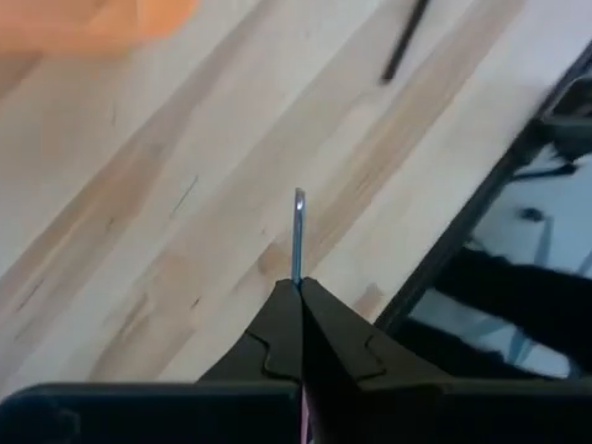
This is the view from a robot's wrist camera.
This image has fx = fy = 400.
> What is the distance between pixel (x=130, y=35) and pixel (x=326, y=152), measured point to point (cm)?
11.4
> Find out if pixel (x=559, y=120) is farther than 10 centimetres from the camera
yes
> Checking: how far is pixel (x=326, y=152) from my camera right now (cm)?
22.6
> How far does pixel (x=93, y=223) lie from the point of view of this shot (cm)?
17.4
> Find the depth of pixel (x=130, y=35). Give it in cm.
16.7
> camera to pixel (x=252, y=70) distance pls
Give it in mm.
197
